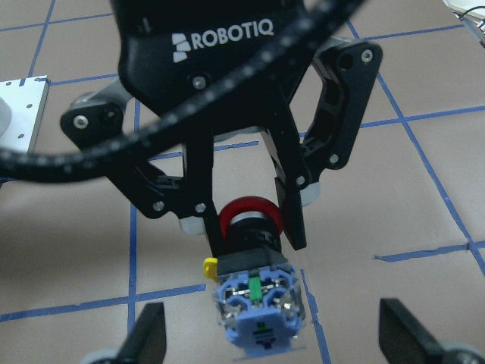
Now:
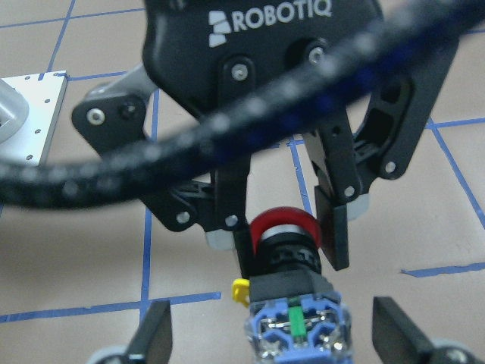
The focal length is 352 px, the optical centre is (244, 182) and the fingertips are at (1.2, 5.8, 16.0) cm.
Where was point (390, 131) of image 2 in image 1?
[333, 128]
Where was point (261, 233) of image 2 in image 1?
[230, 219]
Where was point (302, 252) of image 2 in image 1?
[263, 233]
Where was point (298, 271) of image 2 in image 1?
[258, 249]
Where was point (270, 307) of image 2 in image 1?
[233, 278]
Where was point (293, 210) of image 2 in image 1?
[257, 199]
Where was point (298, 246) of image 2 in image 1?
[260, 229]
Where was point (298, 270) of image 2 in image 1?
[259, 248]
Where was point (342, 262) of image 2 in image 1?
[300, 242]
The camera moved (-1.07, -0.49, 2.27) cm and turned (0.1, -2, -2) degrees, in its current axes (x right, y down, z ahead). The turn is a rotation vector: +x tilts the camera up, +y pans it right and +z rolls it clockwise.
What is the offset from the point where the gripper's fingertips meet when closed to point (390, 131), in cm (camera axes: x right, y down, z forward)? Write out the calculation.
In image 1: (333, 128)
Lens distortion: small
With the camera's turn undone = (333, 128) rotated by (-0.1, 2, 2) degrees = (348, 131)
Disparity in x = 348 − 390 = -42 px
Pixels from centre = 348 − 244 = 104 px
Depth = (focal length × move right − pixels from centre × move ahead) / disparity = (352 × (-1.07) − 104 × 2.27) / (-42) = (-376.64 − 236.08) / (-42) = -612.72 / (-42) = 14.6 cm
Right of the camera = (x − centre x) × depth / focal length = (390 − 244) × 14.6 / 352 = 6.1 cm
Down from the camera = (y − centre y) × depth / focal length = (131 − 182) × 14.6 / 352 = -2.1 cm
Offset = (right, down, depth) − fingertips = (6.1, -2.1, 14.6) − (1.2, 5.8, 16.0) = (4.9, -7.9, -1.4) cm
Is that point where the fingertips would close? no
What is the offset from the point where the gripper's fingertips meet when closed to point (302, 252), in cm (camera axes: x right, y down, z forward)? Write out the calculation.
In image 1: (263, 233)
Lens distortion: small
With the camera's turn undone = (263, 233) rotated by (-0.1, 2, 2) degrees = (274, 235)
Disparity in x = 274 − 302 = -28 px
Pixels from centre = 274 − 244 = 30 px
Depth = (focal length × move right − pixels from centre × move ahead) / disparity = (352 × (-1.07) − 30 × 2.27) / (-28) = (-376.64 − 68.1) / (-28) = -444.74 / (-28) = 15.9 cm
Right of the camera = (x − centre x) × depth / focal length = (302 − 244) × 15.9 / 352 = 2.6 cm
Down from the camera = (y − centre y) × depth / focal length = (252 − 182) × 15.9 / 352 = 3.2 cm
Offset = (right, down, depth) − fingertips = (2.6, 3.2, 15.9) − (1.2, 5.8, 16.0) = (1.4, -2.6, -0.1) cm
Is that point where the fingertips would close? no
